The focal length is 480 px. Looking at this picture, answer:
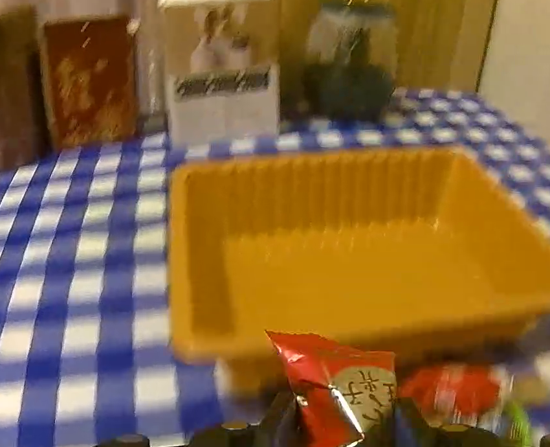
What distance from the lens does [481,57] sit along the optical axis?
0.76 meters

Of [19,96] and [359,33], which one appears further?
[359,33]

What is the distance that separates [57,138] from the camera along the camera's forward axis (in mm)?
565

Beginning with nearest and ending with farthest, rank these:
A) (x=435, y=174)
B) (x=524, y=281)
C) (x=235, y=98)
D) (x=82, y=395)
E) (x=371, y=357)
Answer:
(x=371, y=357) < (x=82, y=395) < (x=524, y=281) < (x=435, y=174) < (x=235, y=98)

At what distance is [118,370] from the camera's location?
30.3 cm

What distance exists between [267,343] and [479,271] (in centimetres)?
22.8

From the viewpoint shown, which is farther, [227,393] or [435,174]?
[435,174]

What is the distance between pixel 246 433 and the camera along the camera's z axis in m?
0.10

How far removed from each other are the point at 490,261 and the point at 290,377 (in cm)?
28.9

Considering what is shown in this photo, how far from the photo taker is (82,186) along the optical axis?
506 mm

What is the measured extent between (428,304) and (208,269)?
0.17m

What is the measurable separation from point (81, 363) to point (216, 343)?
0.13 meters

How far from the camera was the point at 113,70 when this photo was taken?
21.09 inches

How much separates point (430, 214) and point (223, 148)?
260 millimetres

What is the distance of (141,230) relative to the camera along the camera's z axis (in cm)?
43.7

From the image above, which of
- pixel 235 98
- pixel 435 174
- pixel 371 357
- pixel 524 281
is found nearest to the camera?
pixel 371 357

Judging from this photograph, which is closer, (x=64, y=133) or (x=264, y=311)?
(x=264, y=311)

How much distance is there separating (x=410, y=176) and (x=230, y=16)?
0.27 meters

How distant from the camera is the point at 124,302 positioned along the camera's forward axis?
35.8 cm

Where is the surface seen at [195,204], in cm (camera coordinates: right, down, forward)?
(-6.4, -1.6, 39.0)

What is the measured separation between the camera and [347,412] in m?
0.13

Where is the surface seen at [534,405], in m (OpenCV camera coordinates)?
(0.170, 0.117, 0.268)

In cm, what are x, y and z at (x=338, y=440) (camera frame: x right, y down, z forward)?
(1.7, 6.2, 12.7)
